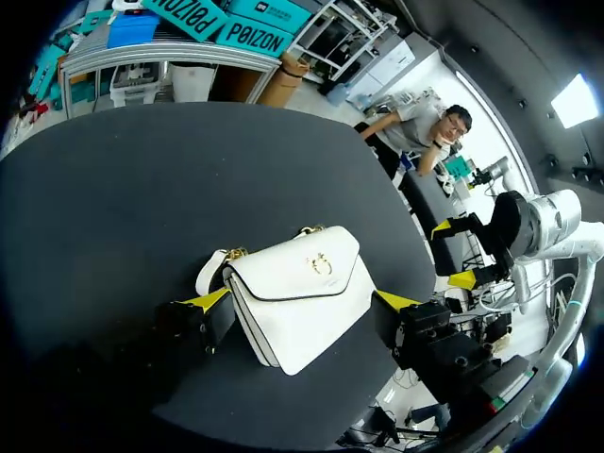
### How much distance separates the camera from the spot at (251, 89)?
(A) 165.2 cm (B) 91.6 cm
B

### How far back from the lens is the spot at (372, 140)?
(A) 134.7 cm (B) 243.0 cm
A

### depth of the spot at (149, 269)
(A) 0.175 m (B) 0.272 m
A

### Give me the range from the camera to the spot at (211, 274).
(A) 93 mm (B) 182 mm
B

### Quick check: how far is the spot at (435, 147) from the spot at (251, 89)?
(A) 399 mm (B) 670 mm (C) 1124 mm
C

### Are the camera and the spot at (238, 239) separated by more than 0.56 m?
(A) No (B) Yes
A

